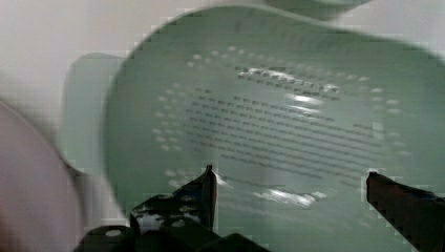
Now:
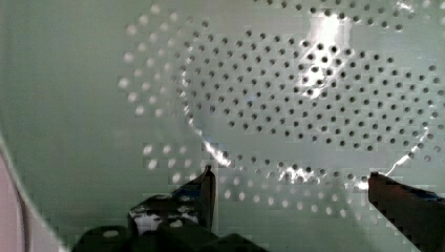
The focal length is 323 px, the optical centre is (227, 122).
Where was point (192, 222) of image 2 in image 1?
on the gripper
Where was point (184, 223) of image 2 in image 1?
on the gripper
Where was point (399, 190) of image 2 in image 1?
on the gripper
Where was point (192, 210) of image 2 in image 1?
on the gripper
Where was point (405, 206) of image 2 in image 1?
on the gripper
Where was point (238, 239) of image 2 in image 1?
on the gripper
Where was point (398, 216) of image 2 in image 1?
on the gripper
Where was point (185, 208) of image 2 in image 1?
on the gripper
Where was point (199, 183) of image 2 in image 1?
on the gripper
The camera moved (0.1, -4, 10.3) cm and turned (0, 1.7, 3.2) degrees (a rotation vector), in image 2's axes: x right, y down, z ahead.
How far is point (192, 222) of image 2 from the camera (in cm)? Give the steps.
Match in image 1: it moves with the camera, so can't triangulate
Depth ≈ 10.5 cm
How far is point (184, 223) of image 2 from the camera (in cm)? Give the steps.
Match in image 1: it moves with the camera, so can't triangulate
Depth ≈ 10.3 cm
